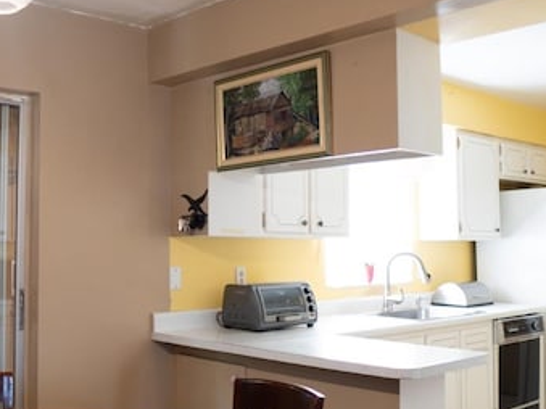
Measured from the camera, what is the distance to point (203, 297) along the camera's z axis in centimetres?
367

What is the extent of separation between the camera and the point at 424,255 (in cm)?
514

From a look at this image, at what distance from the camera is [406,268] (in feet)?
16.5

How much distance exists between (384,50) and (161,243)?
4.93ft

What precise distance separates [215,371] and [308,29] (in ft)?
5.23

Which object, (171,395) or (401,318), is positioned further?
(401,318)

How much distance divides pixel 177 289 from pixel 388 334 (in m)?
1.12

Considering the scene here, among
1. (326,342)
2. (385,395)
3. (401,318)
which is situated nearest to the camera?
(385,395)

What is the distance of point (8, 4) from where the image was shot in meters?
1.45

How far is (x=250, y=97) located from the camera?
10.3 ft

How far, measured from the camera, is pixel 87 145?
323 centimetres

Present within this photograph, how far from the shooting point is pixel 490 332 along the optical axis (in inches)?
179

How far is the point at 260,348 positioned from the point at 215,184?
35.0 inches

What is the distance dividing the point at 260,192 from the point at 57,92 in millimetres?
1138

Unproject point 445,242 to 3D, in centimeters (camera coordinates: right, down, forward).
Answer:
(129, 28, 536)

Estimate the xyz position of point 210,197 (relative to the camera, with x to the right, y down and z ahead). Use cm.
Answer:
(-31, -4, 336)

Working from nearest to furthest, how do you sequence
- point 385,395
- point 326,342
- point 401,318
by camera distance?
point 385,395 → point 326,342 → point 401,318

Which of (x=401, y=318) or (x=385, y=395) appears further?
(x=401, y=318)

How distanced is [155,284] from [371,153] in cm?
133

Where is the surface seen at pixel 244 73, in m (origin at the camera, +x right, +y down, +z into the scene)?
(-0.14, -0.60, 3.18)

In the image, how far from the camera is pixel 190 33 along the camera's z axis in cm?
325

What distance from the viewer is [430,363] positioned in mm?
2466
